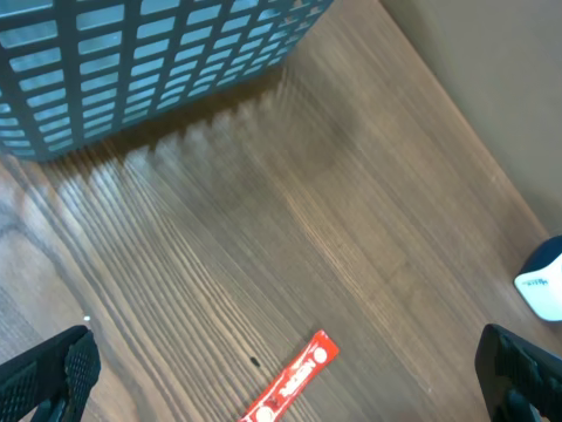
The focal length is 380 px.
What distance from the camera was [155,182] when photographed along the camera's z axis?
0.40 m

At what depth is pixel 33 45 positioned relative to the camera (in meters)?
0.19

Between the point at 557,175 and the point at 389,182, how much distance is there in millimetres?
296

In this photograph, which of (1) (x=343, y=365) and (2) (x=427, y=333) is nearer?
(1) (x=343, y=365)

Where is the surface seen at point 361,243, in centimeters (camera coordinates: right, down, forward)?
(10.2, 4.1, 48.3)

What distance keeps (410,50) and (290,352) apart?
51.4cm

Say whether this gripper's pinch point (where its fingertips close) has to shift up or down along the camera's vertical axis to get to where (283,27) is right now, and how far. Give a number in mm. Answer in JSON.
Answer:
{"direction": "up", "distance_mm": 208}

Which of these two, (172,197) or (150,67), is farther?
(172,197)

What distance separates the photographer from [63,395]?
83mm

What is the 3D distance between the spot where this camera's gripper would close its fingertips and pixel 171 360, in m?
0.31

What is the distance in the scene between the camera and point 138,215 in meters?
0.39

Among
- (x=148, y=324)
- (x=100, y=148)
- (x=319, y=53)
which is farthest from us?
(x=319, y=53)

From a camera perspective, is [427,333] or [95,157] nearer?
[95,157]

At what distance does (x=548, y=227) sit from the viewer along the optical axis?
64.0 cm

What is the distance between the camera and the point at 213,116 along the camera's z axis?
17.75 inches

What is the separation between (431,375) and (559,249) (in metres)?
0.28

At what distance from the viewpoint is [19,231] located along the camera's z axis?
34.5cm

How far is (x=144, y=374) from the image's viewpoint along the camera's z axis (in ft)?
1.15

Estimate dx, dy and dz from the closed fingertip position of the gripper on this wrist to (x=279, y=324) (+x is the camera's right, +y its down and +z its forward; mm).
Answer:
(-2, 89, 318)

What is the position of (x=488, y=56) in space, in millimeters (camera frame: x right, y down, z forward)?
(320, -237, 574)

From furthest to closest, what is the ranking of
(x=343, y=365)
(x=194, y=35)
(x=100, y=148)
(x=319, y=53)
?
(x=319, y=53) → (x=343, y=365) → (x=100, y=148) → (x=194, y=35)

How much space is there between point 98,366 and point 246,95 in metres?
0.42

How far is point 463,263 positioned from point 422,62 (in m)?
0.34

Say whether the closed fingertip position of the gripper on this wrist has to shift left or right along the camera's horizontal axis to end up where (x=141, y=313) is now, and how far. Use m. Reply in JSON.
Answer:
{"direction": "left", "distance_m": 0.135}

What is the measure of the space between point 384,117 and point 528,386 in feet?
1.72

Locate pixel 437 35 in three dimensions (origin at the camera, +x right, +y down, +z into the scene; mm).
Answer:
(255, -285, 611)

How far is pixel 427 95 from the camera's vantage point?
613 mm
